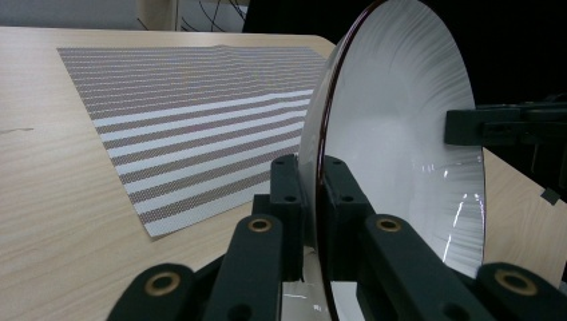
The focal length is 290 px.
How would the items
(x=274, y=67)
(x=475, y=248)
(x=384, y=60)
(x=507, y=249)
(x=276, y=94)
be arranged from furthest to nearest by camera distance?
(x=274, y=67) → (x=276, y=94) → (x=507, y=249) → (x=475, y=248) → (x=384, y=60)

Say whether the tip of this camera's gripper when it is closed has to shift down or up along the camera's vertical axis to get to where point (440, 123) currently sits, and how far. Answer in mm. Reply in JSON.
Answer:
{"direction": "up", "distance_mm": 33}

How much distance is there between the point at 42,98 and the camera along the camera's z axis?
286mm

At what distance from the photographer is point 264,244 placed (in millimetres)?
62

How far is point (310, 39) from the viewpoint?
674mm

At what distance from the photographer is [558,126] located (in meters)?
0.183

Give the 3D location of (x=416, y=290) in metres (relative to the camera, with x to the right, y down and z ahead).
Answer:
(0.022, 0.022, 0.048)

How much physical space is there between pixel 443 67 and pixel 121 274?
0.247 meters

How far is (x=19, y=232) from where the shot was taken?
0.192m

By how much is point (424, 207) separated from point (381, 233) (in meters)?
0.144

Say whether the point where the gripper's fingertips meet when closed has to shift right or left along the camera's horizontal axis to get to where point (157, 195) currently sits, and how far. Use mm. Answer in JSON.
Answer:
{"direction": "left", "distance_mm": 116}

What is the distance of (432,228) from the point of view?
0.189 metres

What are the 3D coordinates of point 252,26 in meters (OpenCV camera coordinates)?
(-0.179, -0.764, 1.641)

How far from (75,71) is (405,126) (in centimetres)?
36.0

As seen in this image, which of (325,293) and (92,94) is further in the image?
(92,94)

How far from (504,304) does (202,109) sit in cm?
34.2

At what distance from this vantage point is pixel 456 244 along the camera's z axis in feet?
0.595

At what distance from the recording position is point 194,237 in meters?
0.228

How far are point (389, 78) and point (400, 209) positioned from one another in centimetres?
8.1

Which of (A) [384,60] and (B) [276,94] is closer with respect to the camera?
(A) [384,60]

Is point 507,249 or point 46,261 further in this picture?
point 507,249

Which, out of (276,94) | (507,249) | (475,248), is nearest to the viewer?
(475,248)

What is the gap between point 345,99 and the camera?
0.138 meters

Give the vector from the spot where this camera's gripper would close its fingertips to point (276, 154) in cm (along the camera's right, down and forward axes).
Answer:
(-1.8, -1.5, 21.8)

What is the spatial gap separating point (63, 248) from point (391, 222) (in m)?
0.217

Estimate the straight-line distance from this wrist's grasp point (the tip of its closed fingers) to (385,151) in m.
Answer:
0.077

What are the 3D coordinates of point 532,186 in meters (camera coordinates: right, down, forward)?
(0.409, 0.042, 0.472)
